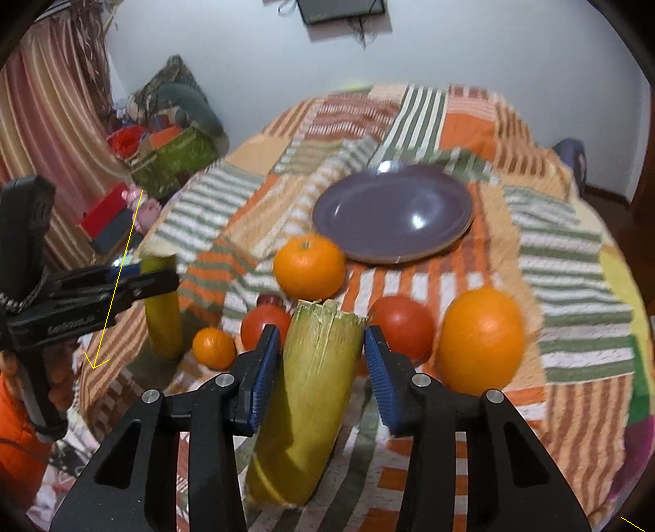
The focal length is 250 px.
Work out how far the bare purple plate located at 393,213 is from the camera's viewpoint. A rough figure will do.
280 millimeters
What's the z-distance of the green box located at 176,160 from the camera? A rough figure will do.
1205 millimeters
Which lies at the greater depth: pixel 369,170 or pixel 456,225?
Pixel 369,170
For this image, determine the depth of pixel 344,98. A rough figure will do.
488 millimeters
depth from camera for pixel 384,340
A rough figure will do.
104 millimeters
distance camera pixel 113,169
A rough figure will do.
1132 millimeters
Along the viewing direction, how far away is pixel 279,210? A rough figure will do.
373 millimeters
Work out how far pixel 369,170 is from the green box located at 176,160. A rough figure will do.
1349 millimeters
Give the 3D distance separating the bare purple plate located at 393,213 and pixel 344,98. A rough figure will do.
395 millimeters
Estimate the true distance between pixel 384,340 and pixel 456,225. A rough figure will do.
185 millimeters
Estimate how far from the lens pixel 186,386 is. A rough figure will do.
175 millimeters
